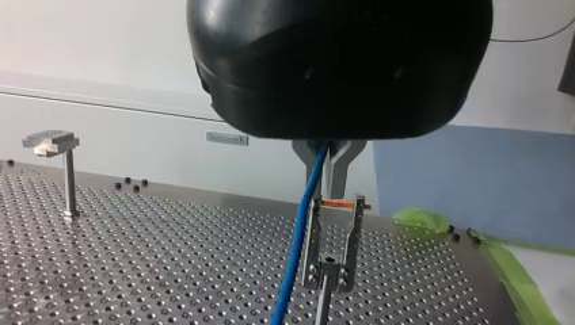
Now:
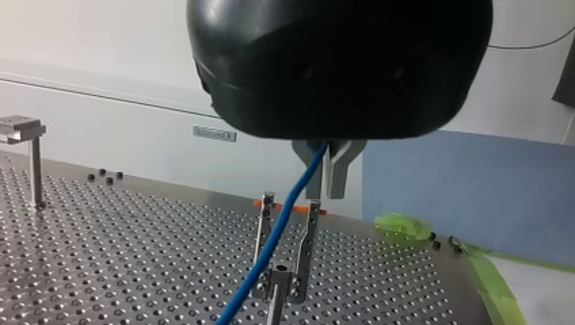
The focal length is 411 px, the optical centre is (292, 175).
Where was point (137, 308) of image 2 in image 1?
[182, 306]
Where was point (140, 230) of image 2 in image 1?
[173, 234]
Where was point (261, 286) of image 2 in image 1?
[312, 277]
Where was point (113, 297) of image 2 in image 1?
[158, 297]
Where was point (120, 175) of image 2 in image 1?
[145, 182]
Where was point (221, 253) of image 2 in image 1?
[252, 253]
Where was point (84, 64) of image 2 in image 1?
[95, 76]
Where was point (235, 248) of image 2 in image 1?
[264, 247]
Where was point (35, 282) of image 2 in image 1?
[84, 286]
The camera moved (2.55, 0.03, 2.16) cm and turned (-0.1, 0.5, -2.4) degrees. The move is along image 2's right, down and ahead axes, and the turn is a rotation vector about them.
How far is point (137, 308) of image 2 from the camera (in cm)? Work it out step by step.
Match in image 1: (182, 306)
Lens distortion: small
With the camera's turn undone = (182, 306) rotated by (0.1, -0.5, 2.4) degrees = (173, 301)
Shift in x = 173 - 137 = 36 px
Pixels from centre = 173 - 292 = -119 px
Depth = (focal length * move right - pixels from centre * move ahead) / shift = (411 * 2.55 - (-119) * 2.16) / 36 = (1048.05 - (-257.04)) / 36 = 1305.09 / 36 = 36.3 cm
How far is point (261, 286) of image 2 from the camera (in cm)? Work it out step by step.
Match in image 1: (312, 277)
Lens distortion: small
With the camera's turn undone = (312, 277) rotated by (0.1, -0.5, 2.4) degrees = (304, 277)
Shift in x = 304 - 261 = 43 px
Pixels from centre = 304 - 292 = 12 px
Depth = (focal length * move right - pixels from centre * move ahead) / shift = (411 * 2.55 - 12 * 2.16) / 43 = (1048.05 - 25.92) / 43 = 1022.13 / 43 = 23.8 cm
